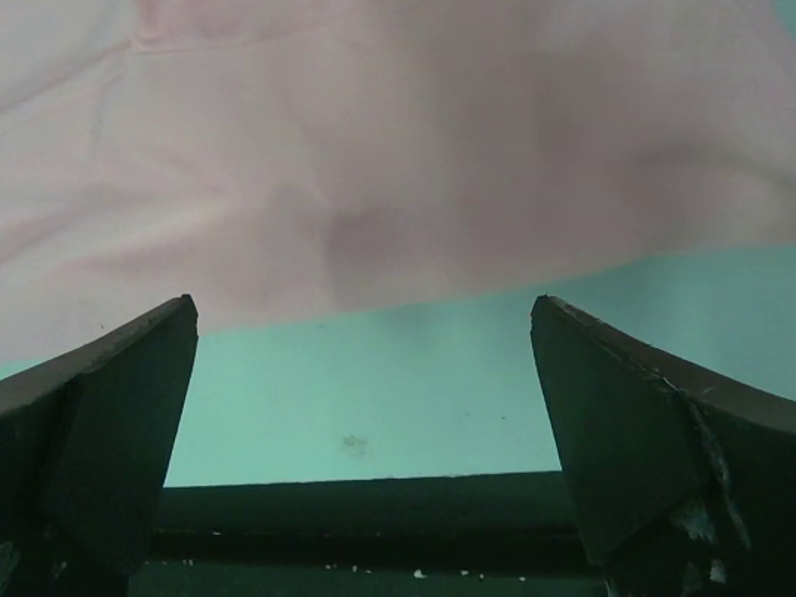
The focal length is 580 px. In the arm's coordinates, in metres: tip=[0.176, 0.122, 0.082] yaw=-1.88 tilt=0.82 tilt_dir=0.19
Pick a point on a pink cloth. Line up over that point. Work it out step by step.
Pink cloth: at (353, 97)
Where the gripper would land: (449, 253)
Gap right in the image: about -0.037 m
Gap up in the image: about 0.055 m
Image right, in the arm's axes = (cos(yaw), sin(yaw)) = (cos(-1.88), sin(-1.88)) = (-0.304, -0.953)
Image up, in the arm's axes = (-sin(yaw), cos(yaw)) = (0.953, -0.304)
Move = gap right * image right + gap up * image up = -0.037 * (-0.304, -0.953) + 0.055 * (0.953, -0.304) = (0.064, 0.019) m
Goal = tip + move = (0.176, 0.122) + (0.064, 0.019) = (0.240, 0.141) m
Length of the move = sqrt(0.064^2 + 0.019^2) = 0.067 m
Already lined up (within 0.02 m)? 0.067 >= 0.02, so no
